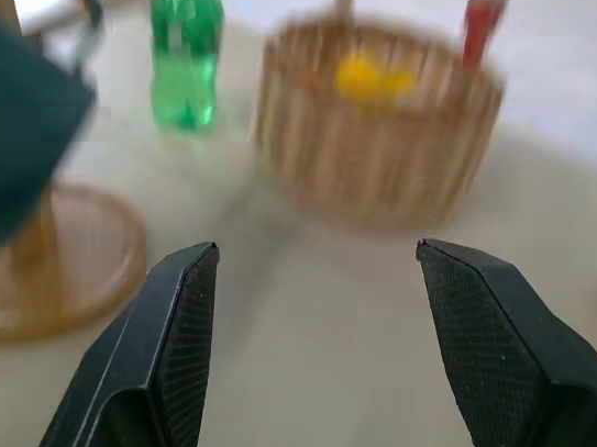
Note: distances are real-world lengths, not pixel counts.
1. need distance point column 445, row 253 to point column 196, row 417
57 millimetres
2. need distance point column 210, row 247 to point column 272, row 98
263 millimetres
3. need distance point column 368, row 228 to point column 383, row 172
50 millimetres
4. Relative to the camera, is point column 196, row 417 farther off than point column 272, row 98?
no
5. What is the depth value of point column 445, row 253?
89 millimetres
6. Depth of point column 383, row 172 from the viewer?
316 millimetres
